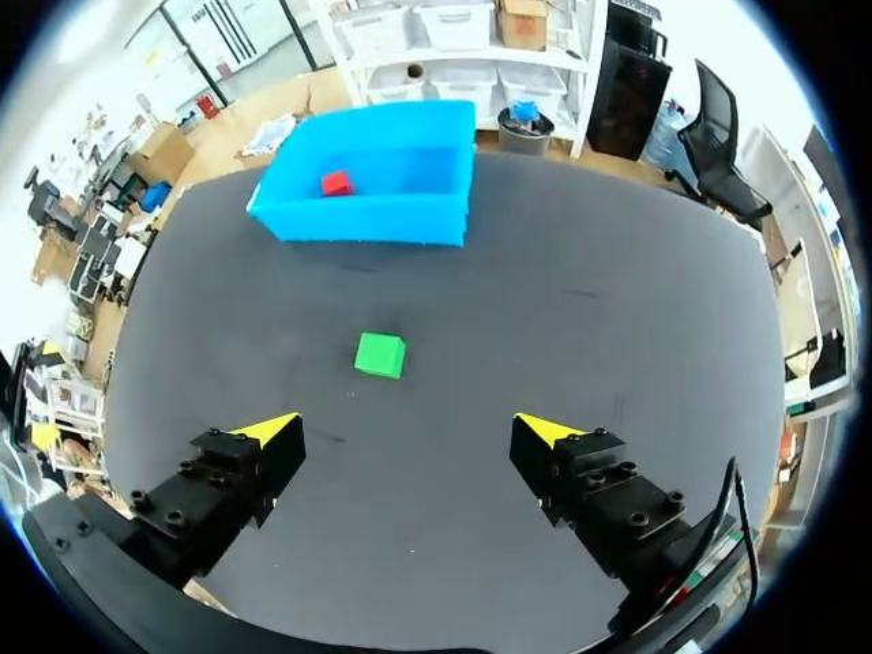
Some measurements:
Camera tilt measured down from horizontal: 72 deg
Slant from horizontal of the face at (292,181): 85 deg
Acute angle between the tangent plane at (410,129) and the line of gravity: 4 deg
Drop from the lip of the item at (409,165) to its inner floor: 3 in
